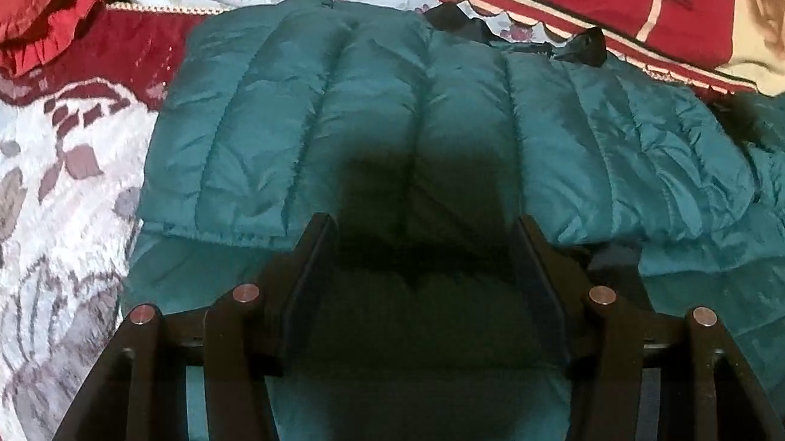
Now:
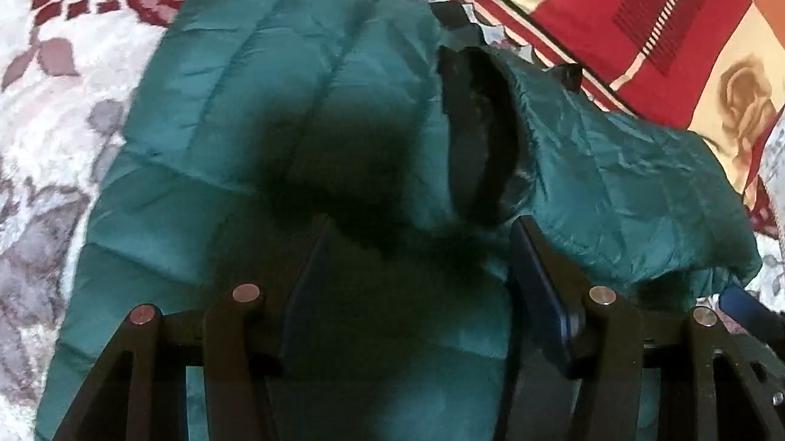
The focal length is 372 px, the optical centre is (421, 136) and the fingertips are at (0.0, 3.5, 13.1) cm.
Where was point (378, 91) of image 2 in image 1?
[368, 113]
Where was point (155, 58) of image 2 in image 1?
[153, 141]
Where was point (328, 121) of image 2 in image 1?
[322, 158]
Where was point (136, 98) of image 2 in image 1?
[144, 180]
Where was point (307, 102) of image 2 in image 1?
[297, 145]
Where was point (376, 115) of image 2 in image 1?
[369, 138]
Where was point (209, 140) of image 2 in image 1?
[212, 204]
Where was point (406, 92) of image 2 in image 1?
[400, 104]
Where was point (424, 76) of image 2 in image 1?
[420, 81]
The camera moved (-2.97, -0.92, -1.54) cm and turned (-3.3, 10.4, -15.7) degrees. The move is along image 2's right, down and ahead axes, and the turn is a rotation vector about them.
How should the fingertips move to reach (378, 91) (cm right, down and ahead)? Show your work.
In image 1: (368, 113)
Lens distortion: small
Corrected for the turn = (368, 113) rotated by (3.3, -10.4, 15.7) degrees = (309, 66)
Parallax in x = 309 - 378 = -69 px
Pixels from centre = 309 - 421 = -112 px
Depth = (focal length × move right - pixels from centre × move ahead) / parallax = (372 × (-2.97) - (-112) × (-1.54)) / (-69) = (-1104.84 - 172.48) / (-69) = -1277.32 / (-69) = 18.5 cm
Right of the camera = (x - centre x) × depth / focal length = (378 - 421) × 18.5 / 372 = -2.1 cm
Down from the camera = (y - centre y) × depth / focal length = (91 - 136) × 18.5 / 372 = -2.2 cm
Offset = (right, down, depth) - fingertips = (-2.1, -2.2, 18.5) - (0.0, 3.5, 13.1) = (-2.1, -5.7, 5.4) cm
Between the fingers? no
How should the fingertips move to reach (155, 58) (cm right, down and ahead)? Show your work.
In image 1: (153, 141)
Lens distortion: too large to triangulate
Depth by eye ≈ 14.3 cm
Right of the camera ≈ -12.9 cm
Down from the camera ≈ -3.8 cm
Offset = (right, down, depth) - fingertips = (-12.9, -3.8, 14.3) - (0.0, 3.5, 13.1) = (-12.9, -7.3, 1.2) cm
Between the fingers? no
